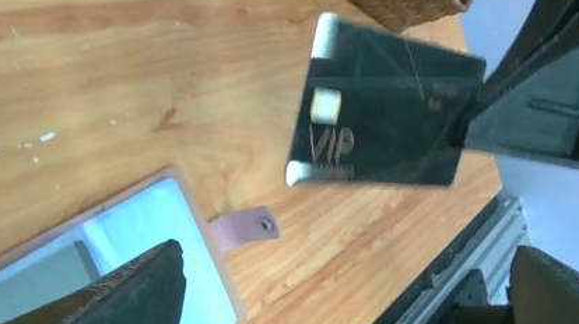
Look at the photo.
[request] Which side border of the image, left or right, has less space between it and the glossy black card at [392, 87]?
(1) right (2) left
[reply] (1)
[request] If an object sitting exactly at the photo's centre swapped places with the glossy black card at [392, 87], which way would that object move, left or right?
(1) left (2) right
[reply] (2)
